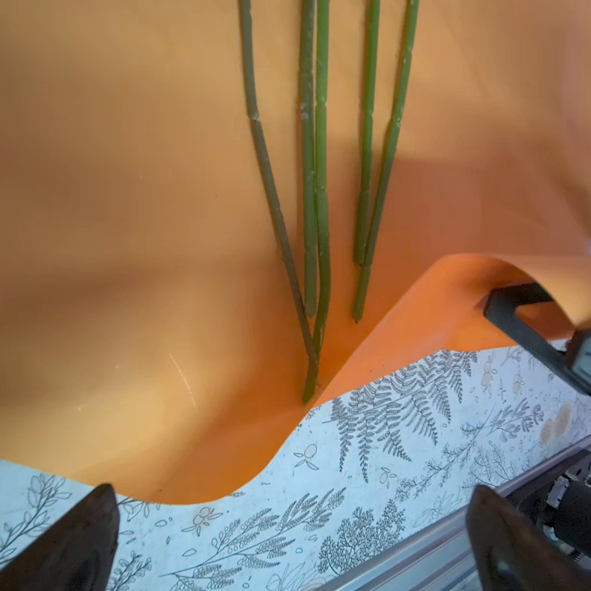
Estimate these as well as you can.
- Which half of the picture (right or left) would you mask so that the part of the paper at (19, 185) disappears?
- Left.
- If this photo were flipped left to right, which half would the part of the paper at (19, 185) appear in, left or right?
- Right.
